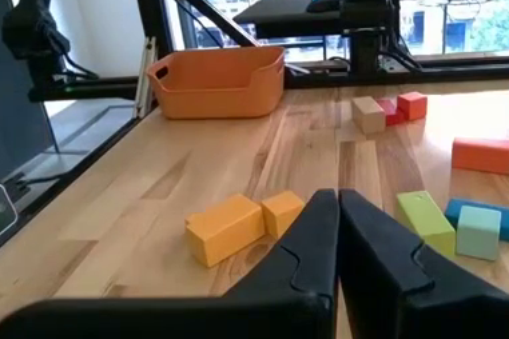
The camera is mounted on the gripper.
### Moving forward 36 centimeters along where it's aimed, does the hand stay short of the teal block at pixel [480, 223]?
No.

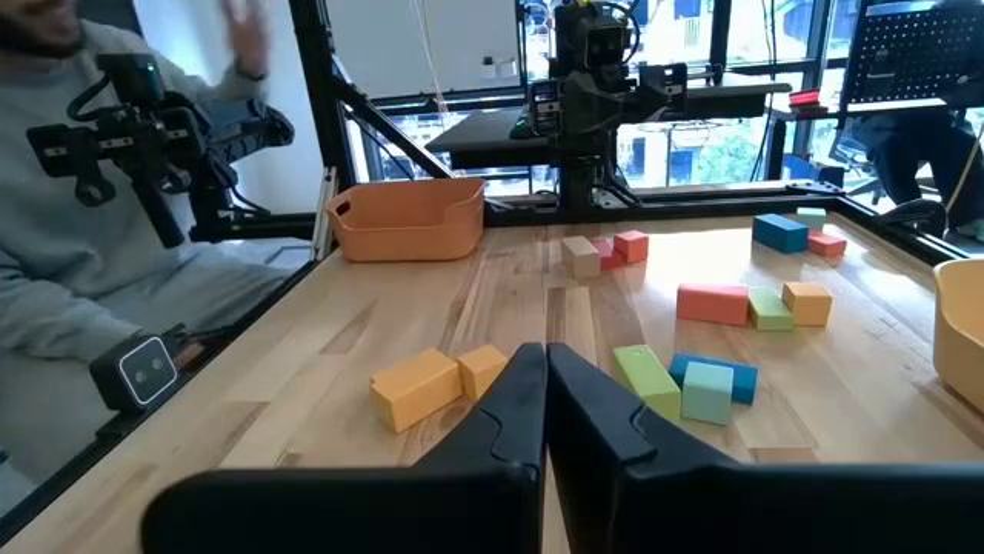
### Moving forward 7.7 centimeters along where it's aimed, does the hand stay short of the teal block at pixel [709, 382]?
Yes.

